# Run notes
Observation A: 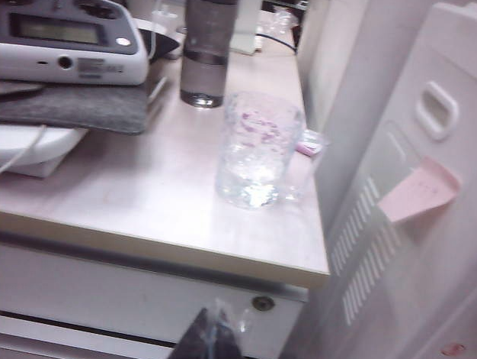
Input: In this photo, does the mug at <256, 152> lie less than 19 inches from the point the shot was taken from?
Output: Yes.
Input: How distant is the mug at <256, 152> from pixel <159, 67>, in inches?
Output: 15.0
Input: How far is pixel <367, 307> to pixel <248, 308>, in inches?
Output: 6.9
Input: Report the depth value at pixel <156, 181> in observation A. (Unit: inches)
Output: 14.5
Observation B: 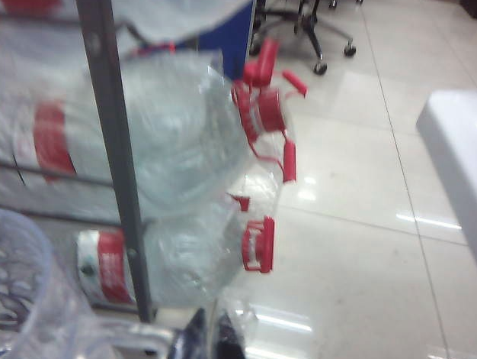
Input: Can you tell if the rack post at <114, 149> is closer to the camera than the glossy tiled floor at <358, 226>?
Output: Yes.
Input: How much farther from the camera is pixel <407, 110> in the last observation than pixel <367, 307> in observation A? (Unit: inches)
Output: 38.7
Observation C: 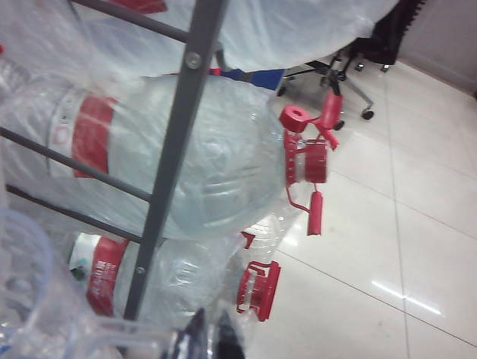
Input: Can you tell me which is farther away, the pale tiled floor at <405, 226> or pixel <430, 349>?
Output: pale tiled floor at <405, 226>
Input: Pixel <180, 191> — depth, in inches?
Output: 15.7
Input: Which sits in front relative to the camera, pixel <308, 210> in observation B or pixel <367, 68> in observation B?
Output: pixel <308, 210> in observation B
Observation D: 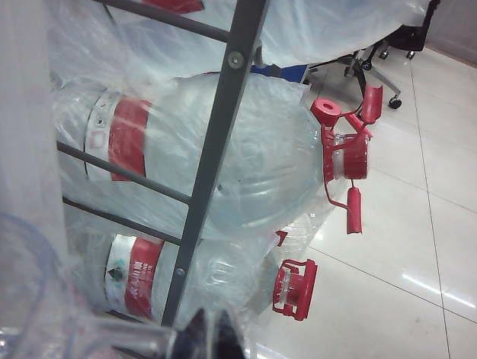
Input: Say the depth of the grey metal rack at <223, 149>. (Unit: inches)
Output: 12.1
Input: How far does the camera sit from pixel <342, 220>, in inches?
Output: 42.8
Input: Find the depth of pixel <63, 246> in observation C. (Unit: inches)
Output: 23.1
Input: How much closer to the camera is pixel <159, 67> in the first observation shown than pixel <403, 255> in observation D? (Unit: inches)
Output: 16.8
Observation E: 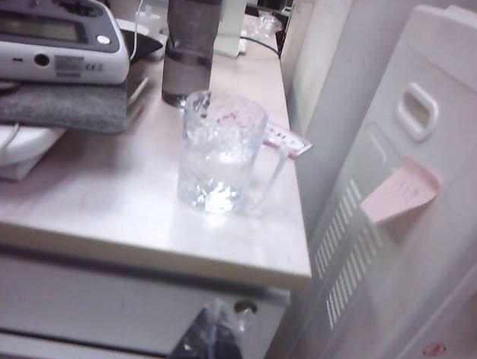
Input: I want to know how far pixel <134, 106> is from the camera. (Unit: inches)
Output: 19.4
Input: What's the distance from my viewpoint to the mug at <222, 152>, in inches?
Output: 12.3
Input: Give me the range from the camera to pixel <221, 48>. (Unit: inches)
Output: 31.2
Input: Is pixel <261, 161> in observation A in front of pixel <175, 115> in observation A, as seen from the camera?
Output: Yes.
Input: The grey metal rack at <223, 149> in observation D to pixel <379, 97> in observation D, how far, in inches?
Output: 7.7
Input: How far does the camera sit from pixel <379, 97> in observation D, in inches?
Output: 15.0
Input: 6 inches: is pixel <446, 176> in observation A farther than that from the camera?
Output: Yes.
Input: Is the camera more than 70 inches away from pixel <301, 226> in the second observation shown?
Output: No.
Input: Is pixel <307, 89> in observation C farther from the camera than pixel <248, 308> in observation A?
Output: Yes.
